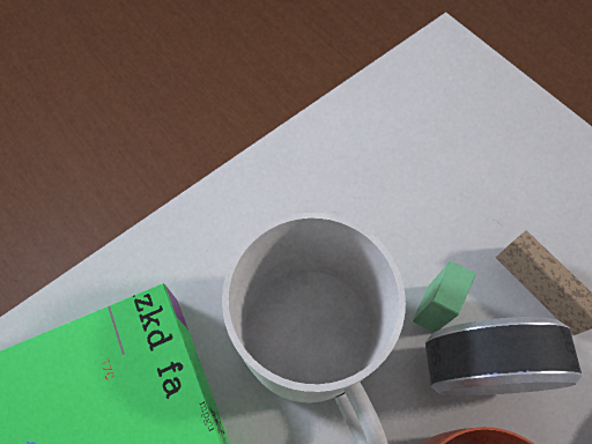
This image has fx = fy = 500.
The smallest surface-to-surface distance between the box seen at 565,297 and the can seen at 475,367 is 3.0 centimetres.
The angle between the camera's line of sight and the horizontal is 66°.
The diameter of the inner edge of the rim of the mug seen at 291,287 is 9.0 centimetres.
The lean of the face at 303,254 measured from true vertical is 1°.
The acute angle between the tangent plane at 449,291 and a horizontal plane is 0°.
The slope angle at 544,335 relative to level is 14°.
